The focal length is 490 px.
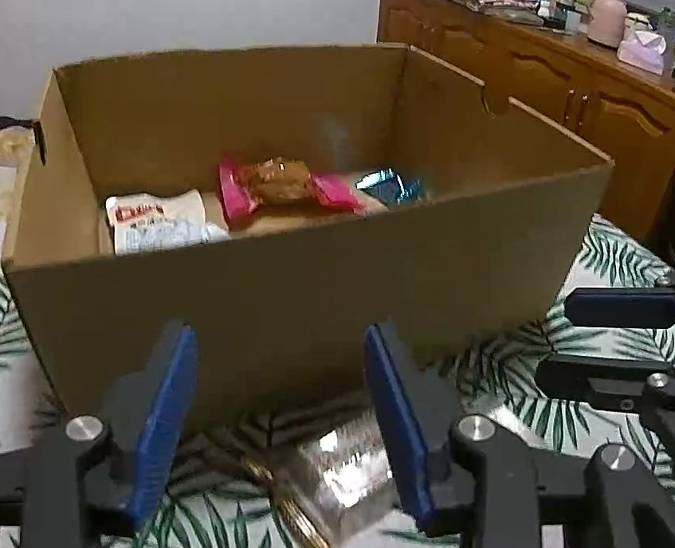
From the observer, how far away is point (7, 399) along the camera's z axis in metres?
0.220

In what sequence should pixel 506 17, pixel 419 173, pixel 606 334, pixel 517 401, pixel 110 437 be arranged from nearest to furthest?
pixel 110 437 < pixel 517 401 < pixel 606 334 < pixel 419 173 < pixel 506 17

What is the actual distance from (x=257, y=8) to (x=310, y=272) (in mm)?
2016

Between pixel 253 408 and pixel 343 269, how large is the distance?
9.2cm

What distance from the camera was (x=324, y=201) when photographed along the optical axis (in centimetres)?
39.0

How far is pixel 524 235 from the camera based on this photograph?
24.2 centimetres

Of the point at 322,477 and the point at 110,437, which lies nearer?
the point at 110,437

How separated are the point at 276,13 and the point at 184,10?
41.2 cm

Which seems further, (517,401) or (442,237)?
(517,401)

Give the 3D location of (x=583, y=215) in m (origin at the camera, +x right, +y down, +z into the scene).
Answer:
(0.147, -0.030, 0.265)

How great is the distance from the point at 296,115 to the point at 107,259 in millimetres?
289

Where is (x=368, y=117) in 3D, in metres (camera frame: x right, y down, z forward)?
(0.030, -0.141, 0.429)

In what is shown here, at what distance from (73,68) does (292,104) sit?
0.593 ft

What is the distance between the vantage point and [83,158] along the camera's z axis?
13.17 inches

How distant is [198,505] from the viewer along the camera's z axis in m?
0.203

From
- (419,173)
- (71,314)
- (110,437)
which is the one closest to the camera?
(110,437)

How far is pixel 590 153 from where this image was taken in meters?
0.264

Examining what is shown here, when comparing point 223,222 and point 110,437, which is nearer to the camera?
point 110,437

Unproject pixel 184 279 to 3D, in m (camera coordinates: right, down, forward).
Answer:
(-0.051, 0.003, 0.161)

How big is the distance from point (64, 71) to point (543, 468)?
36.1 centimetres

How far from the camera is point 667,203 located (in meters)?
1.215

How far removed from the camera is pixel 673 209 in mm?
1241

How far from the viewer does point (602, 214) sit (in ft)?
4.599
